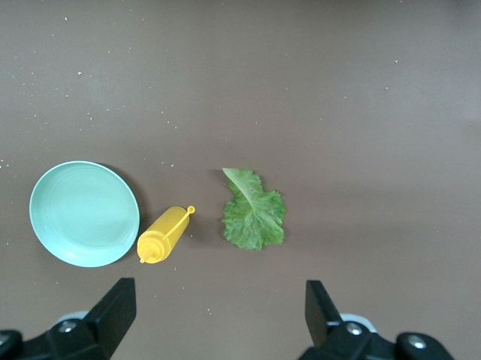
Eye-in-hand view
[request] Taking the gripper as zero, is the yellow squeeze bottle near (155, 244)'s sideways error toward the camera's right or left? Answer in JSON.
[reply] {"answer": "left"}
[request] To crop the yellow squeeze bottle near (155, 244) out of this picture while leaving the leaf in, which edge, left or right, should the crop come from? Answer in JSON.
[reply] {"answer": "left"}
